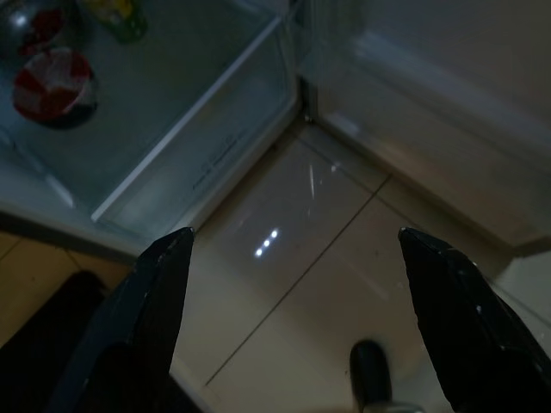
Is the point at x=244, y=351 less than 1 m from the camera?
yes
Is the glossy floor tiles seen at x=293, y=249 less than 0.39 m from the camera?
no
Is the point at x=306, y=167 less than 0.3 m from the camera?
no
Is the point at x=246, y=339 less than 1.8 m from the camera?
yes
Is the point at x=515, y=294 less than 2 m from the camera?
yes
